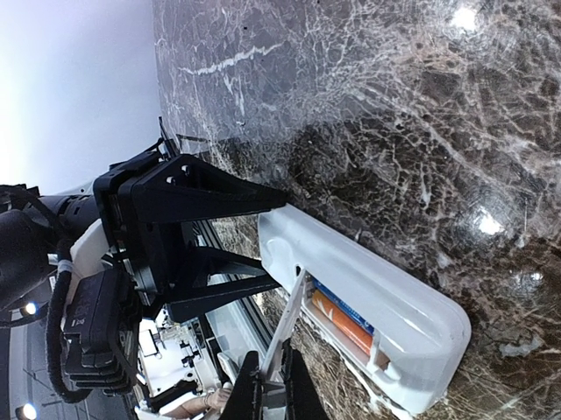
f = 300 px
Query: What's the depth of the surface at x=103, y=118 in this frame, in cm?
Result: Around 61 centimetres.
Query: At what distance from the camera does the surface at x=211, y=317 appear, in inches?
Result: Close to 27 inches.
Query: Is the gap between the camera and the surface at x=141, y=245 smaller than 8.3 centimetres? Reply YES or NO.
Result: NO
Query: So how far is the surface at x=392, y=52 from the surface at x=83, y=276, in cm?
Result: Close to 16 centimetres.
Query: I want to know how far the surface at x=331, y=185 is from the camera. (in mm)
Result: 130 millimetres from the camera.
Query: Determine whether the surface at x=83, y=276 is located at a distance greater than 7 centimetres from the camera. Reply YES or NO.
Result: YES
